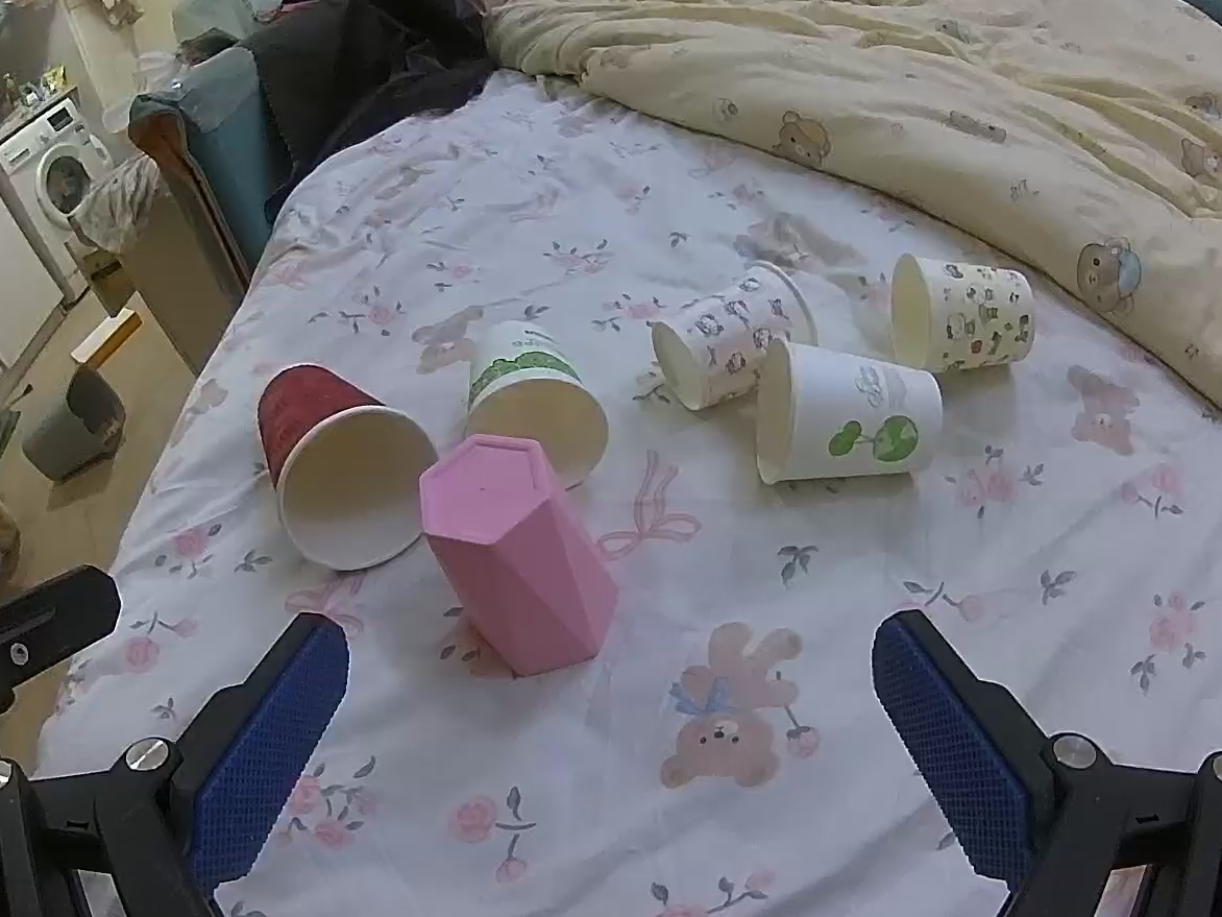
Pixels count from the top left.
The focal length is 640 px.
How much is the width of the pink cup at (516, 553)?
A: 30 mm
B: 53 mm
B
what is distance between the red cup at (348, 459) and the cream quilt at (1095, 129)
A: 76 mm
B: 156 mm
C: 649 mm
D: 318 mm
C
